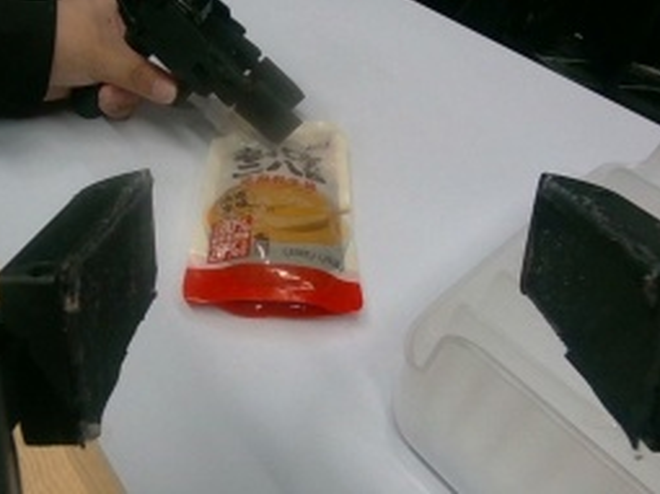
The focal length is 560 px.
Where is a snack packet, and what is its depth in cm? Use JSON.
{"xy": [270, 267], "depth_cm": 28.3}
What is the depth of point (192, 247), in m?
0.309
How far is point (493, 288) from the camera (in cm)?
24.2
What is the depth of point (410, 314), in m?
0.295
